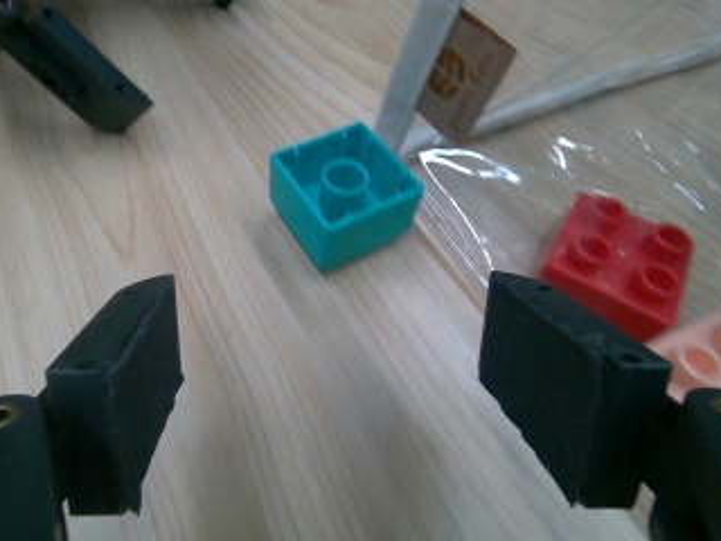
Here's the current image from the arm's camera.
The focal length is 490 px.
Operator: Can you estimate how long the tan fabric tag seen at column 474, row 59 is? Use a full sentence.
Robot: The estimated length of the tan fabric tag seen at column 474, row 59 is 0.030 meters.
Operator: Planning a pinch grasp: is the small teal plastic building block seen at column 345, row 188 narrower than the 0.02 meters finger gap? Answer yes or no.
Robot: No.
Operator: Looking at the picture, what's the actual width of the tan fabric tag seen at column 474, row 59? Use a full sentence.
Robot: The span of the tan fabric tag seen at column 474, row 59 from edge to edge is 0.016 meters.
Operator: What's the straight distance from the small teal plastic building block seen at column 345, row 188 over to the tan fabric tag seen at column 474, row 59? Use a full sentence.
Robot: As the crow flies, the small teal plastic building block seen at column 345, row 188 to the tan fabric tag seen at column 474, row 59 is 0.045 meters.
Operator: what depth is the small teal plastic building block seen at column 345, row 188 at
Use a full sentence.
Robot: The small teal plastic building block seen at column 345, row 188 sits 0.140 meters from the camera.
